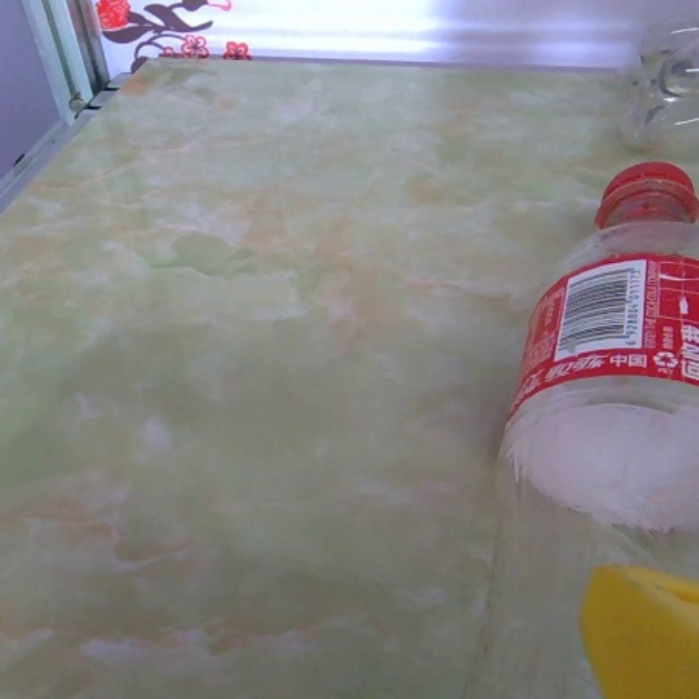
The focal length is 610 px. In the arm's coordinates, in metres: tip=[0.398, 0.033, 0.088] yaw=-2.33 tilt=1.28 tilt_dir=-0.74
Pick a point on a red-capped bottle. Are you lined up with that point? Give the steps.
Red-capped bottle: pixel (645, 401)
Spot straight below the gripper: (296, 697)
Offset right in the picture ≈ 0.080 m
Offset up in the picture ≈ 0.044 m
Picture right, in the arm's axes = (cos(yaw), sin(yaw)) = (cos(-2.33), sin(-2.33)) = (-0.688, -0.725)
Picture up, in the arm's axes = (-sin(yaw), cos(yaw)) = (0.725, -0.688)
Move = offset right × picture right + offset up × picture up = 0.080 × (-0.688, -0.725) + 0.044 × (0.725, -0.688) = (-0.023, -0.088) m
New position = tip + move = (0.398, 0.033) + (-0.023, -0.088) = (0.375, -0.055) m
Distance to move = √((-0.023)² + (-0.088)²) = 0.091 m
Lined up (within 0.02 m)? 0.091 ≥ 0.02, so no
